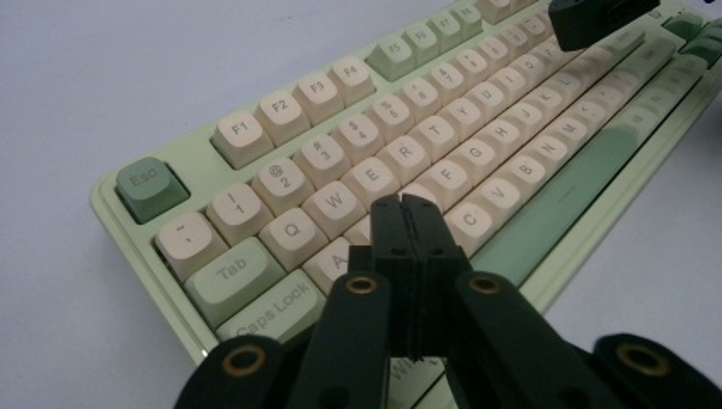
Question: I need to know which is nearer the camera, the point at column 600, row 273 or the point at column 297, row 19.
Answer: The point at column 600, row 273.

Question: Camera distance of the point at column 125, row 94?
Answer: 202mm.

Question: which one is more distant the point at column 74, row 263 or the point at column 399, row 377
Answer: The point at column 74, row 263.

